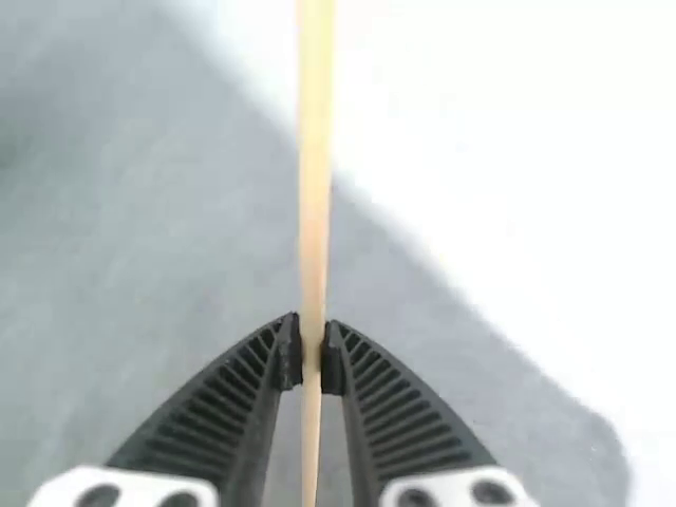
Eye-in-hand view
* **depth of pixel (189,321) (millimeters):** 356
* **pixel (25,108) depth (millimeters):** 368
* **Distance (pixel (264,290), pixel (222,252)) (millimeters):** 47
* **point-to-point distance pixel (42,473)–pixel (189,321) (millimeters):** 126
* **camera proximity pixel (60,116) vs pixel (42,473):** pixel (42,473)
